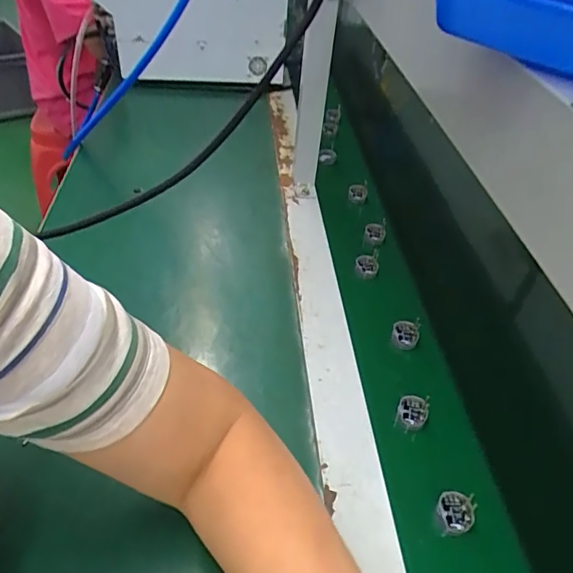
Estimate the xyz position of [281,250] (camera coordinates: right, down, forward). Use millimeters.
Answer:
(-7, -43, 613)

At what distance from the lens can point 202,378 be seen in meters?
0.32

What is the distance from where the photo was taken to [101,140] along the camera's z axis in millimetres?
1045

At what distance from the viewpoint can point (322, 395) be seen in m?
0.46

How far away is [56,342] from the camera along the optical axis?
0.24 meters

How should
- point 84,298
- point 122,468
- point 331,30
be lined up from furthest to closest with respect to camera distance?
point 331,30 > point 122,468 > point 84,298

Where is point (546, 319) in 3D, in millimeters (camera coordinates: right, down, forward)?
(529, 67, 1032)

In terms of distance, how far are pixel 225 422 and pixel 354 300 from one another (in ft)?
1.09

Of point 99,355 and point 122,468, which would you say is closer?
point 99,355

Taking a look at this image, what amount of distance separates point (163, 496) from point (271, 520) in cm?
7.8

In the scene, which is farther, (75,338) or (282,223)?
(282,223)

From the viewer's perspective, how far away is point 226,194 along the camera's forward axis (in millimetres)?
693

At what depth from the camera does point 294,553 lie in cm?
25.6

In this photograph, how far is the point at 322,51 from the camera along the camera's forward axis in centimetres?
58.9

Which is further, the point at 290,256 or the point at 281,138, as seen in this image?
the point at 281,138

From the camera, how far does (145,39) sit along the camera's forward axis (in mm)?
900

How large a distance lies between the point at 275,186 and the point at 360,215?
131mm

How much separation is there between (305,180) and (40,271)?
542mm

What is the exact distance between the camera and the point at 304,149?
73.8cm

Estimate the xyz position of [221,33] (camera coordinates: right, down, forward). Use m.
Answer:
(-0.117, -0.456, 0.916)

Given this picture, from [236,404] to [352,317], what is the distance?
0.31 metres

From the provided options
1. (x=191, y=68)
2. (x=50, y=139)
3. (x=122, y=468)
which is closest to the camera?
(x=122, y=468)

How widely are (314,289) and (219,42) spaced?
602 mm
